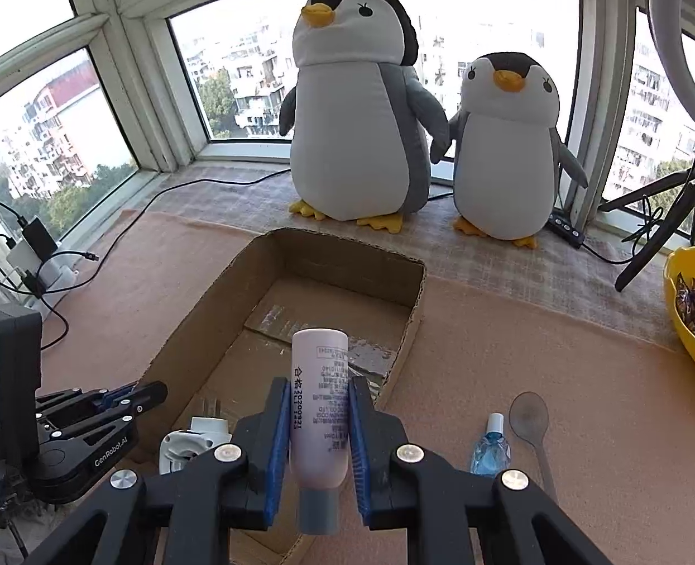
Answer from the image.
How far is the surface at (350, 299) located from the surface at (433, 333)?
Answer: Estimated: 87 mm.
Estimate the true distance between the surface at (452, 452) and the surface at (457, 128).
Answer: It comes to 313 mm.
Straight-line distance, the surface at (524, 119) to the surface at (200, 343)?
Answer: The distance is about 367 mm.
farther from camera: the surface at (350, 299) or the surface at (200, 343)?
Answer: The surface at (350, 299), I'd say.
